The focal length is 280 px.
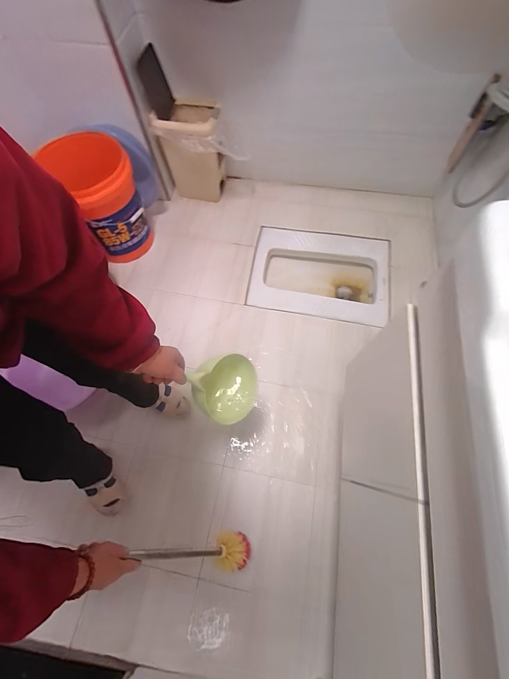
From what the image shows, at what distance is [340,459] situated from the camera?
935 mm

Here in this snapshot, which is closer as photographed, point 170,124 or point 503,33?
point 503,33

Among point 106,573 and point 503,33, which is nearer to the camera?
point 106,573

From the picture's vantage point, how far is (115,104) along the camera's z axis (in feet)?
3.455

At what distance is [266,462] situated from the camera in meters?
0.938

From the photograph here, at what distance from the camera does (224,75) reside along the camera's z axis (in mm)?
1082

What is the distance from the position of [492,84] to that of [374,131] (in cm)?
36.2

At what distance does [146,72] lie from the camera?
1.057 meters

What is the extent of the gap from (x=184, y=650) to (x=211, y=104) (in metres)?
1.800

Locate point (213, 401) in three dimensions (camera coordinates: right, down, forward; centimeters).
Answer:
(-10.3, 15.7, 71.0)

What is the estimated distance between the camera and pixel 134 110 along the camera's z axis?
104.9 centimetres

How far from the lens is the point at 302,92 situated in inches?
43.07

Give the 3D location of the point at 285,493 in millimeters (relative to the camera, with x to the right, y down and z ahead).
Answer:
(99, 494, 902)

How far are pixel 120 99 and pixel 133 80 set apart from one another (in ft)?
0.333

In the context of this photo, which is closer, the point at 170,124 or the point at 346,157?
the point at 170,124

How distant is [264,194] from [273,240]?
0.264 m

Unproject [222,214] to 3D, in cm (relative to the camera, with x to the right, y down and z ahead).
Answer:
(-15.7, -60.5, 136.0)

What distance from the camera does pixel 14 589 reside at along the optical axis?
0.309m

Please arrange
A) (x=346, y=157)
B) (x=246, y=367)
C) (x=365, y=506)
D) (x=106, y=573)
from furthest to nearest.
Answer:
(x=346, y=157), (x=365, y=506), (x=246, y=367), (x=106, y=573)

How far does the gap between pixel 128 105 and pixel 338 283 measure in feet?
3.596

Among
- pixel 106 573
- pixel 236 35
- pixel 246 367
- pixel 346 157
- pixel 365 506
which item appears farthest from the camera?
pixel 346 157

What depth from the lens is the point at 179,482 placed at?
0.948m

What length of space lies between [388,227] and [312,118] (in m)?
0.558
